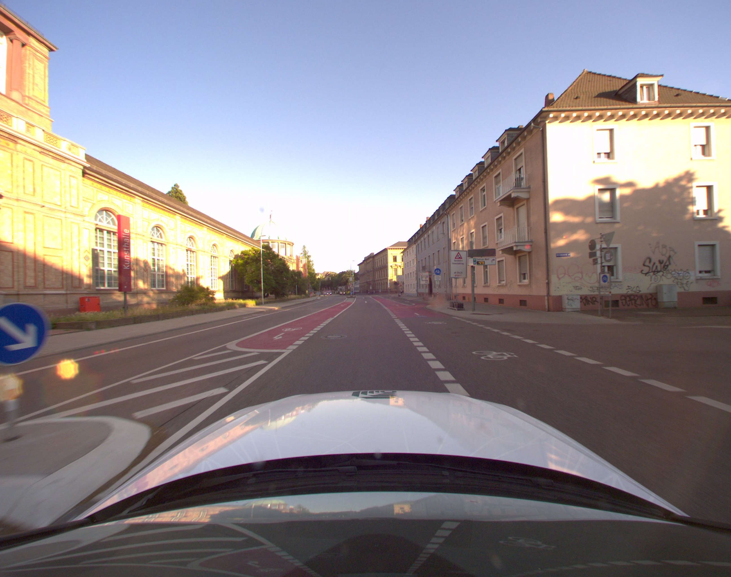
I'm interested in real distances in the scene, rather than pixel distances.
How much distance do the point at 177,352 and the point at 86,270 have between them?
17.0 meters

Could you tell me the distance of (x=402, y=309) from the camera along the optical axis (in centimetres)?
2091

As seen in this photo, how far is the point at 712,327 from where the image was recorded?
9687mm

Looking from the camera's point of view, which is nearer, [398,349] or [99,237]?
[398,349]

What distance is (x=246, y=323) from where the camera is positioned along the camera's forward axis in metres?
14.5

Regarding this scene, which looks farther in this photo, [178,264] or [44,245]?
[178,264]

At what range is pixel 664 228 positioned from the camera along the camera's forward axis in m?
15.6

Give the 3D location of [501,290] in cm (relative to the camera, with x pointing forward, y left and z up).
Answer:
(2175, -1037, -27)

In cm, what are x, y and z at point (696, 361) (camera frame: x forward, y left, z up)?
(554, -661, -149)

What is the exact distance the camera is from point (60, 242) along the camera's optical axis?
51.4 feet

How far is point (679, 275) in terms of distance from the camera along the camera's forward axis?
15.6 m

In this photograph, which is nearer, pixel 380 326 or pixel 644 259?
pixel 380 326

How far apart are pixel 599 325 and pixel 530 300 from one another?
6.84 m

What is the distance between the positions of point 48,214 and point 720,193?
124 ft

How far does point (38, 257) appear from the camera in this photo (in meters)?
14.5

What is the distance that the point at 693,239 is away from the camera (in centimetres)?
1565

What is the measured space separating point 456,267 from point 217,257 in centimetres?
3036

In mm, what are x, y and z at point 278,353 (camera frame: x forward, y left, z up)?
(6655, 2246, -1608)

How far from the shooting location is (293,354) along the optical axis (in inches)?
260

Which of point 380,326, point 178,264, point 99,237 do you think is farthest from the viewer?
point 178,264

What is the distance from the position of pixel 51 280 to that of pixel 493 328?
2297 cm

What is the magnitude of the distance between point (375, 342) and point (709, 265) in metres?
21.2

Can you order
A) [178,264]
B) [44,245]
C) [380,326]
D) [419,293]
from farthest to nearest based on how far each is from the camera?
1. [419,293]
2. [178,264]
3. [44,245]
4. [380,326]
